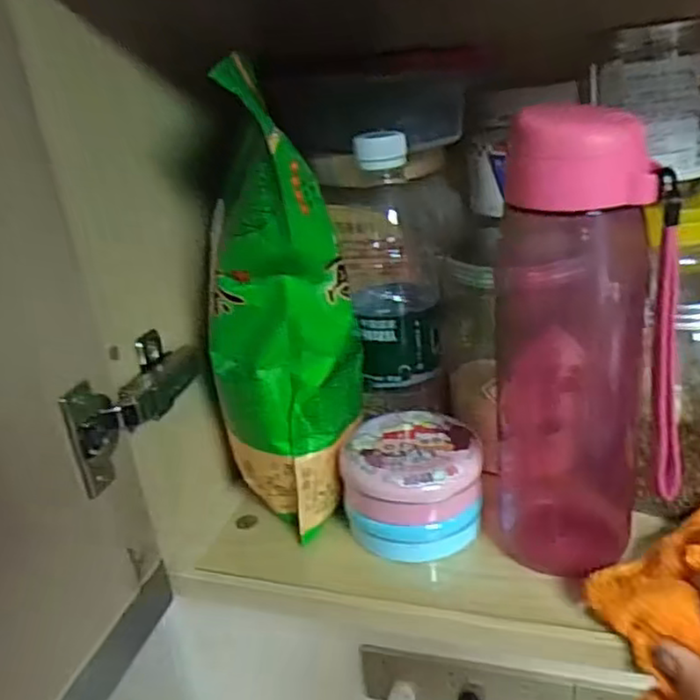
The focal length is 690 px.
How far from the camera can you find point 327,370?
400mm

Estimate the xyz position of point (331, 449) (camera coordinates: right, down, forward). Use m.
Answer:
(-0.011, 0.060, 0.417)

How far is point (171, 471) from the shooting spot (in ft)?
1.424

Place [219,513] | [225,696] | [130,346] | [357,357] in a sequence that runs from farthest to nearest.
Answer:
[225,696] → [219,513] → [357,357] → [130,346]

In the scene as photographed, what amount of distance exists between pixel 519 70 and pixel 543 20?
38mm

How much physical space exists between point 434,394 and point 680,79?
0.254m

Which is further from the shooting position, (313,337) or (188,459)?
(188,459)

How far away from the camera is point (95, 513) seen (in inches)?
13.66

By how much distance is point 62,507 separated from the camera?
32.7 cm

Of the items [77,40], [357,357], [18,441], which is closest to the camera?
[18,441]

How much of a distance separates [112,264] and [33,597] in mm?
167

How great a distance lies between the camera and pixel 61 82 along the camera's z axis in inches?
12.85

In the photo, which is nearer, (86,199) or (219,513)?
(86,199)

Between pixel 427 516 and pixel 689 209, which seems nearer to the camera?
pixel 427 516

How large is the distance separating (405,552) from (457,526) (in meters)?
0.035

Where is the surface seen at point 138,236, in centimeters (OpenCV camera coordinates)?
(-11.8, -6.3, 38.6)

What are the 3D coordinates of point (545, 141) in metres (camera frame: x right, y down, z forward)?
(0.084, -0.090, 0.298)

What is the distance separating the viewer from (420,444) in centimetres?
41.0

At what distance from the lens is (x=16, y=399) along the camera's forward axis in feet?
1.021

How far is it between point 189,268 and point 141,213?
5.6 centimetres

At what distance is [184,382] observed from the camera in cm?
39.3

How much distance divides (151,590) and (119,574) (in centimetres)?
3.9

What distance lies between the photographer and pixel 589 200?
0.300 m
